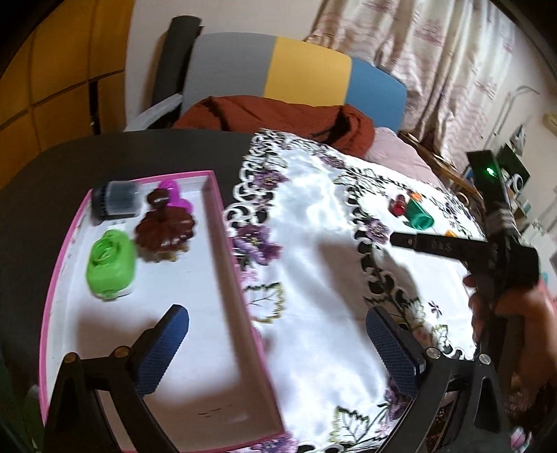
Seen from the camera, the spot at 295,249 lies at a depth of 24.3 centimetres.
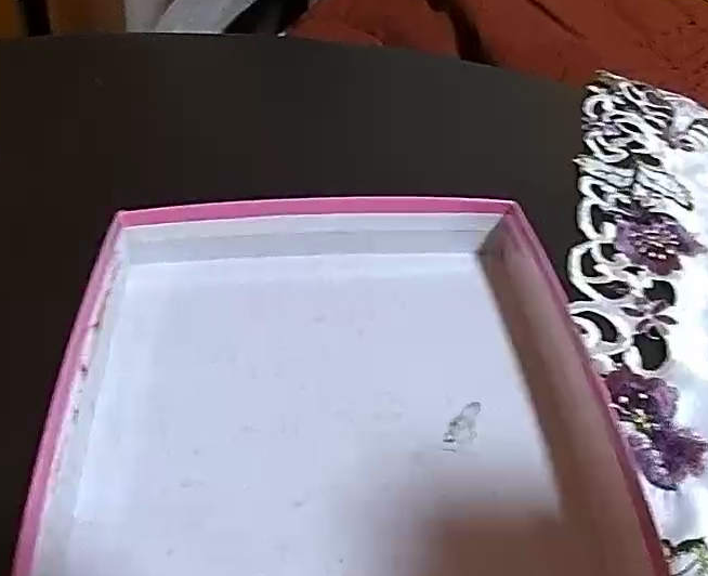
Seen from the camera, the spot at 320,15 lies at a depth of 83.9 centimetres.
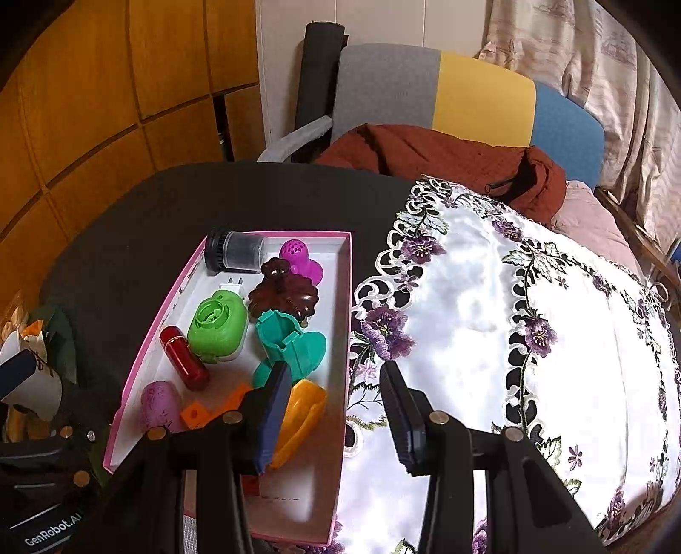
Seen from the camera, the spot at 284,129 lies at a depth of 121.9 centimetres.
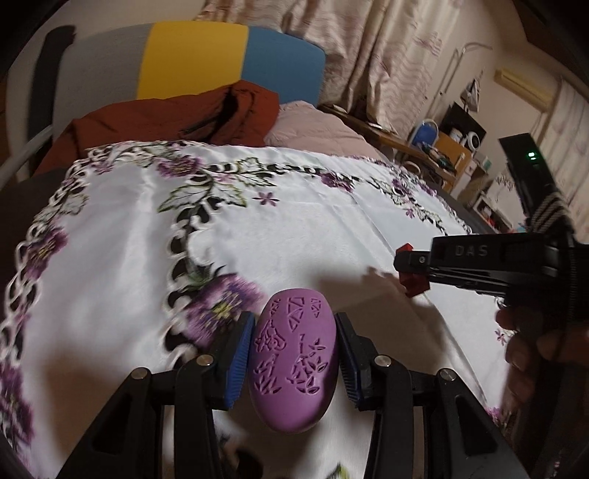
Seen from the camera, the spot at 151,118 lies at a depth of 43.7 centimetres.
